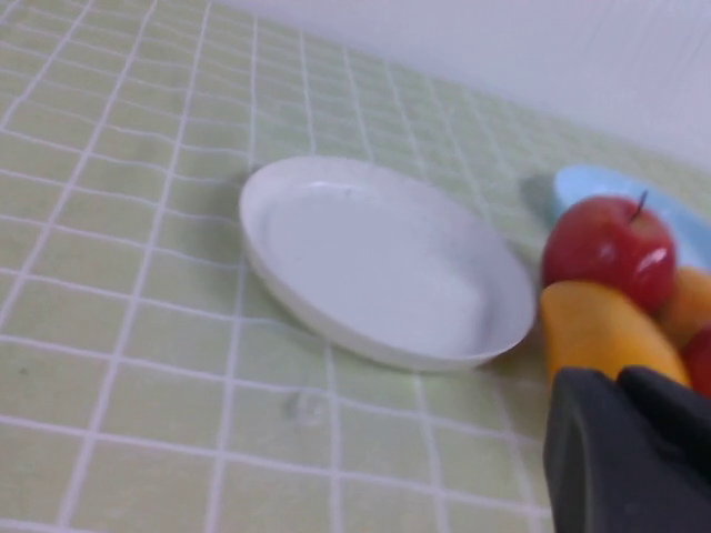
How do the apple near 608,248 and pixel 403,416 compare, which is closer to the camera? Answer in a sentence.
Pixel 403,416 is nearer the lens.
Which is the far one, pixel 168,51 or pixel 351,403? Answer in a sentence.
I'd go with pixel 168,51.
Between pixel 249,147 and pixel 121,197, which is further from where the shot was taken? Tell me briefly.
pixel 249,147
